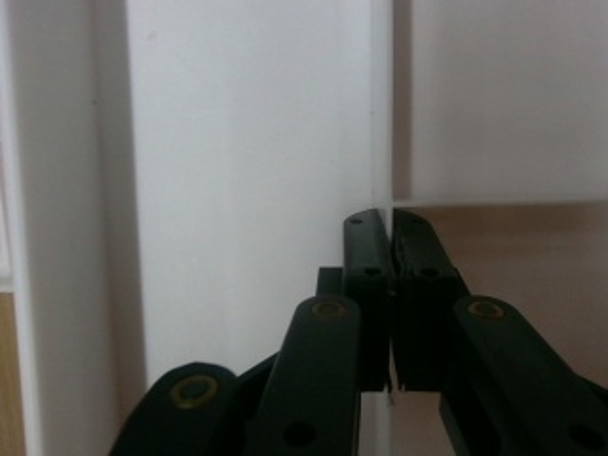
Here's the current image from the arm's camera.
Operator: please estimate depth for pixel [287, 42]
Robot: ~17.8 centimeters.
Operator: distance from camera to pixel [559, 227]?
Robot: ~17.0 centimeters.
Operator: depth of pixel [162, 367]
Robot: ~20.2 centimeters.
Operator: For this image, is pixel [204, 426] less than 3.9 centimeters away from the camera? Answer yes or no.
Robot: No.
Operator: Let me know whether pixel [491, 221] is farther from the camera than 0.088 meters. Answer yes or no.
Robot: Yes.
